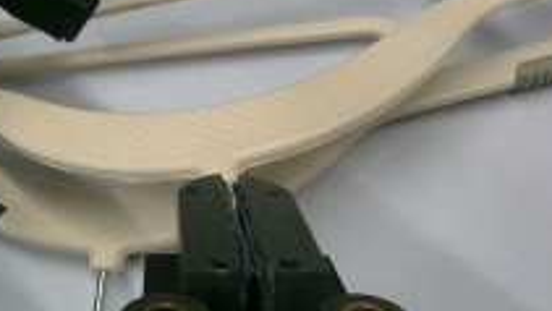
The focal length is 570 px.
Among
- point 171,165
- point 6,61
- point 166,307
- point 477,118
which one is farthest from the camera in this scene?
point 6,61

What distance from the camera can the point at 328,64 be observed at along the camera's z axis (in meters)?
0.166

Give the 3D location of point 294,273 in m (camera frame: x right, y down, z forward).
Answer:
(0.002, 0.014, 0.070)

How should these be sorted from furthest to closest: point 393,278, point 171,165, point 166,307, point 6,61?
1. point 6,61
2. point 393,278
3. point 171,165
4. point 166,307

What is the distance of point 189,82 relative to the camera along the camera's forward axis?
0.549 ft

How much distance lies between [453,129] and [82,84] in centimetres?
10.7

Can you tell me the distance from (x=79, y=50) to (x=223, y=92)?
0.165 feet

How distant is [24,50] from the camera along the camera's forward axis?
18.2 centimetres

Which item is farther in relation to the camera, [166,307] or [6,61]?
[6,61]

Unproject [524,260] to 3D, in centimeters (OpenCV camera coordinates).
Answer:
(5.3, 2.3, 13.2)

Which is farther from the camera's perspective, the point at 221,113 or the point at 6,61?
the point at 6,61

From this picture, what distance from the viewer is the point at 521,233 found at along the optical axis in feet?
0.443

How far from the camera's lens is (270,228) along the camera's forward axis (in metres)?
0.080

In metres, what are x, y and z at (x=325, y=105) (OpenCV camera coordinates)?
(0.009, -0.009, 0.114)

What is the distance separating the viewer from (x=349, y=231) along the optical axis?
138 mm

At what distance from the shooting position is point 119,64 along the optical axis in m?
0.175

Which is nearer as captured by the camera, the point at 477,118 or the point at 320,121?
the point at 320,121

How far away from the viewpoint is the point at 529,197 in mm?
140

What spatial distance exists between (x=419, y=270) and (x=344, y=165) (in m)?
0.032

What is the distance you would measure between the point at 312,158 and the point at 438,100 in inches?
1.38

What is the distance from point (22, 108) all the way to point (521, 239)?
11.6 centimetres

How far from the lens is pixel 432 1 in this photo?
0.175 meters
